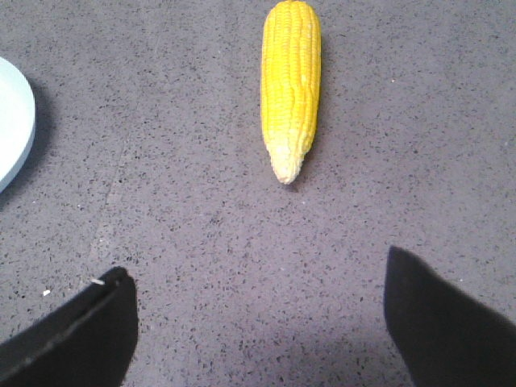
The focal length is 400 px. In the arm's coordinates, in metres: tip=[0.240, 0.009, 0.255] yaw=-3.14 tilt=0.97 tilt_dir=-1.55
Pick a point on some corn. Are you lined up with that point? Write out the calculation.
Corn: pixel (291, 48)
Going straight down, the gripper lands at: (275, 378)
Error right in the image ≈ 0.023 m
Error up in the image ≈ 0.234 m
Image right, in the arm's axes = (cos(yaw), sin(yaw)) = (cos(-3.14), sin(-3.14)) = (-1.000, -0.002)
Image up, in the arm's axes = (-sin(yaw), cos(yaw)) = (0.002, -1.000)
Move = error right * image right + error up * image up = 0.023 * (-1.000, -0.002) + 0.234 * (0.002, -1.000) = (-0.023, -0.234) m
Goal = tip + move = (0.240, 0.009) + (-0.023, -0.234) = (0.217, -0.225) m
Length of the move = sqrt((-0.023)^2 + (-0.234)^2) = 0.235 m
Lined up (within 0.02 m)? 0.235 >= 0.02, so no
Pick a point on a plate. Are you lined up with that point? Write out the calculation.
Plate: pixel (17, 97)
Going straight down, the gripper lands at: (275, 378)
Error right in the image ≈ -0.214 m
Error up in the image ≈ 0.221 m
Image right, in the arm's axes = (cos(yaw), sin(yaw)) = (cos(-3.14), sin(-3.14)) = (-1.000, -0.002)
Image up, in the arm's axes = (-sin(yaw), cos(yaw)) = (0.002, -1.000)
Move = error right * image right + error up * image up = -0.214 * (-1.000, -0.002) + 0.221 * (0.002, -1.000) = (0.214, -0.221) m
Goal = tip + move = (0.240, 0.009) + (0.214, -0.221) = (0.454, -0.212) m
Length of the move = sqrt(0.214^2 + (-0.221)^2) = 0.308 m
Lined up (within 0.02 m)? 0.308 >= 0.02, so no
